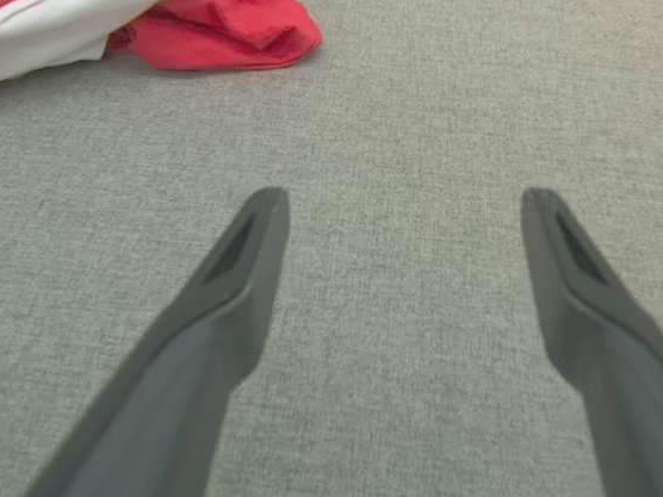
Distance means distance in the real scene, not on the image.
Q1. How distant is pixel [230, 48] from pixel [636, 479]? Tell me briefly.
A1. Straight line: 8.5 inches.

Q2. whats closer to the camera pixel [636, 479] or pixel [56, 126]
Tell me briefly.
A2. Pixel [636, 479] is the nearer one.

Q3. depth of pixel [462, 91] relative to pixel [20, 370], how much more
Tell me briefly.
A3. Around 2.1 inches deeper.

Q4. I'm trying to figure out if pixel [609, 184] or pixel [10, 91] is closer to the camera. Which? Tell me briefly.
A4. Pixel [609, 184] is the nearer one.

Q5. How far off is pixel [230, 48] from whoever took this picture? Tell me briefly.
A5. Around 9.3 inches.

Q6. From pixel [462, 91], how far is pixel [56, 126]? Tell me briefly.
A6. I get 6.3 inches.

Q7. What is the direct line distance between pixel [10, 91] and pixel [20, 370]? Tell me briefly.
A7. ~5.0 inches

